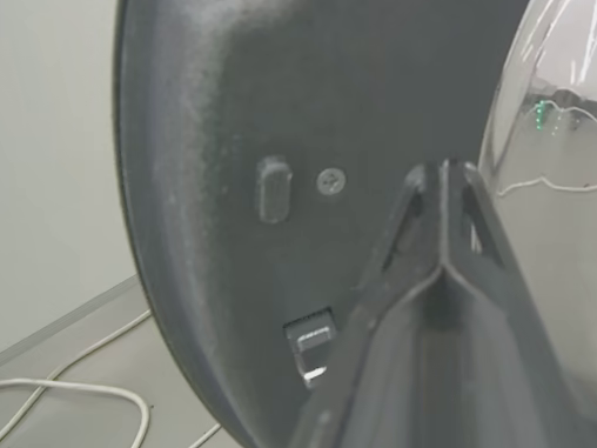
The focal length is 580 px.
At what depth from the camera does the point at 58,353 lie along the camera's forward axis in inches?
39.49

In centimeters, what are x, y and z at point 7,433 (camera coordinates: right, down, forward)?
(-36.3, 26.4, 89.6)

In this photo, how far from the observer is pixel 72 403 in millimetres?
905

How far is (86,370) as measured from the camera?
0.953 metres

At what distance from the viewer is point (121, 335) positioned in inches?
39.25

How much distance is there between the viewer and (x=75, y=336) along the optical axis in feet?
3.360

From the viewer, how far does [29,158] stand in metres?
0.870

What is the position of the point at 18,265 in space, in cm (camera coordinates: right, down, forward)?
(-37.6, 5.1, 93.3)

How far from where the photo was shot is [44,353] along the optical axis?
1.013 metres

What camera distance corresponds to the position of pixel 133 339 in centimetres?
98.4

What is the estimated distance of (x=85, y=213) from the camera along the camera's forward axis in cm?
94.3
